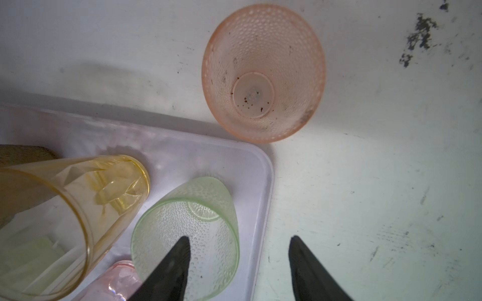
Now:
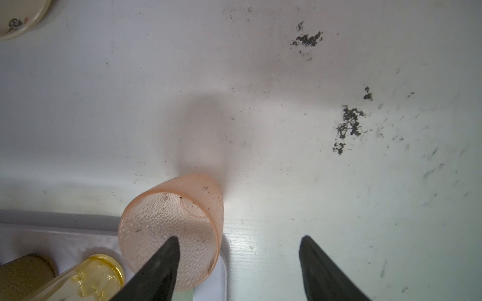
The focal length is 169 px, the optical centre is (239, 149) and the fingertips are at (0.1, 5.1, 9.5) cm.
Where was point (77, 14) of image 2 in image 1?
out of view
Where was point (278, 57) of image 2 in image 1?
out of view
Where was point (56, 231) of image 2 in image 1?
[73, 114]
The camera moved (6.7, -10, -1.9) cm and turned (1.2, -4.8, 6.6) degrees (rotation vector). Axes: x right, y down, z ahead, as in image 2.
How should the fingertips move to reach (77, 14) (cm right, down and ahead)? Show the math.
In image 1: out of view, so can't triangulate
Depth ≈ 17.9 cm
Right of the camera ≈ -17.2 cm
Down from the camera ≈ -13.3 cm
Offset = (right, down, depth) - fingertips = (-17.2, -13.3, 17.9) - (0.1, 5.1, 9.5) = (-17.3, -18.4, 8.4) cm
Between the fingers? no
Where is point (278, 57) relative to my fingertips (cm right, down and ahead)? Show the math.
In image 1: out of view, so can't triangulate
Depth ≈ 17.2 cm
Right of the camera ≈ 3.9 cm
Down from the camera ≈ -8.7 cm
Offset = (right, down, depth) - fingertips = (3.9, -8.7, 17.2) - (0.1, 5.1, 9.5) = (3.8, -13.8, 7.7) cm
Between the fingers? no
